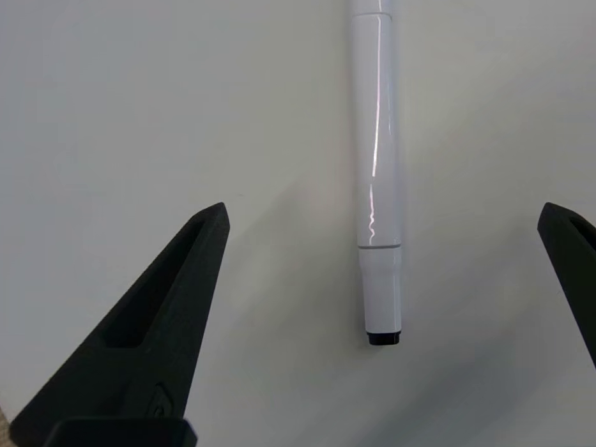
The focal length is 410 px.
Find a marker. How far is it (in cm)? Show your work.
Location: (377, 191)
Edges: (356, 173), (400, 171)
Size in the image = sqrt((400 - 356)^2 + (173 - 171)^2) = 44 px
Physical size: about 1.7 cm
Distance = focal length * physical size / size in the image = 410 * 1.7 / 44 = 15.8 cm
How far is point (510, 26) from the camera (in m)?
0.152
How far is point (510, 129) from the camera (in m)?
0.155
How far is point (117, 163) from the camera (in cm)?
17.3
